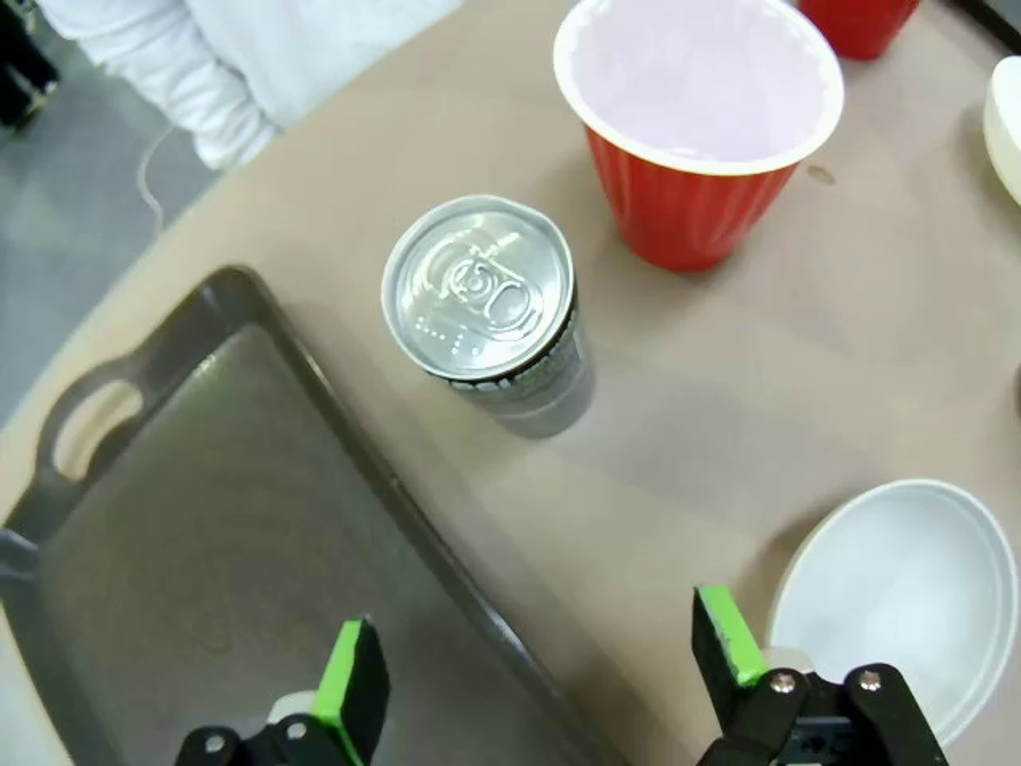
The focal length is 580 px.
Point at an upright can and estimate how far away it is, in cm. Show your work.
Position in the image: (482, 313)
Opposite edges: (450, 387), (558, 227)
Apparent span = sqrt((558 - 450)**2 + (387 - 227)**2) = 193 px
Physical span ~ 4.9 cm
Distance from the camera = focal length * physical span / apparent span = 580 * 4.9 / 193 = 14.7 cm
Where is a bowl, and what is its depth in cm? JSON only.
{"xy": [903, 599], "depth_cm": 19.9}
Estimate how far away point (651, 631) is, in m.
0.22
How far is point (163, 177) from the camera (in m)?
1.43
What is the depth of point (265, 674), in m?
0.24
